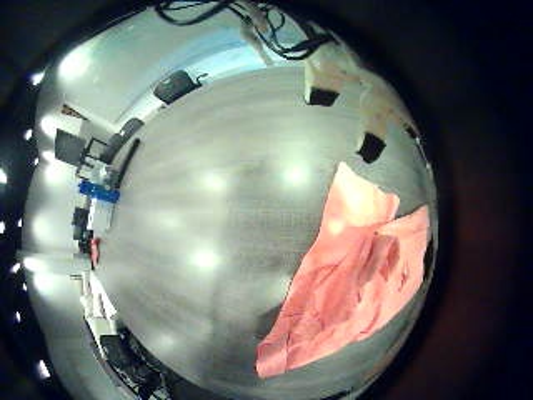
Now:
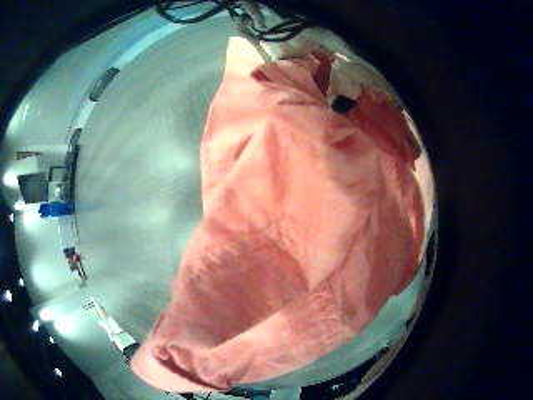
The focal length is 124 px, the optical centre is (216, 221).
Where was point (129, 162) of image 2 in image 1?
[232, 223]
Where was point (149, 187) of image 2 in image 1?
[251, 255]
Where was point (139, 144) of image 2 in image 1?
[247, 215]
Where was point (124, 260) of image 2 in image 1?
[192, 287]
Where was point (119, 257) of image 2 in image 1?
[185, 282]
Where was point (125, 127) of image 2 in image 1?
[229, 184]
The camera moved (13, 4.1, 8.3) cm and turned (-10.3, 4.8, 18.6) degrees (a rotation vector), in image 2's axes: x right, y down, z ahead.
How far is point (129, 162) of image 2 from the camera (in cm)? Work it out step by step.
In image 1: (232, 223)
Lens distortion: too large to triangulate
Depth by eye ≈ 14.6 cm
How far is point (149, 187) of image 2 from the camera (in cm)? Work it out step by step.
In image 1: (251, 255)
Lens distortion: too large to triangulate
Depth by eye ≈ 13.2 cm
